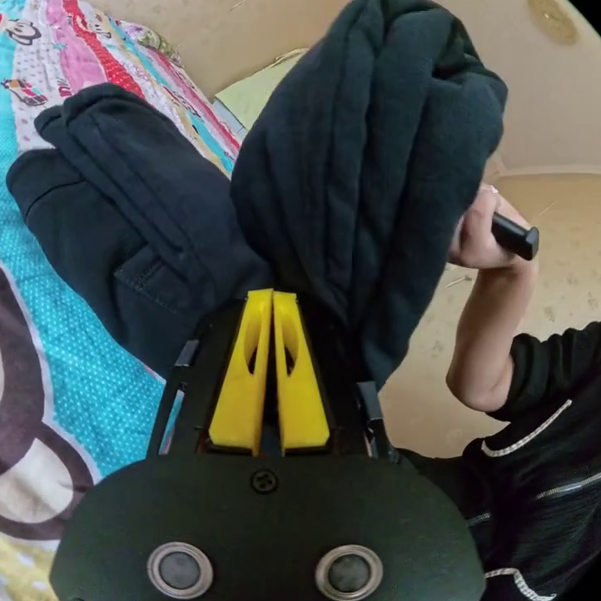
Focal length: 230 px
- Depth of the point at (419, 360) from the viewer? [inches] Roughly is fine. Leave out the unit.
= 43
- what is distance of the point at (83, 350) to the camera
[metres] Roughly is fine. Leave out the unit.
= 0.10
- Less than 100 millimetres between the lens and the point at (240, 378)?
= yes
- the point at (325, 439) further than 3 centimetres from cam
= yes
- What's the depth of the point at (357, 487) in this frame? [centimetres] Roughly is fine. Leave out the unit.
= 5
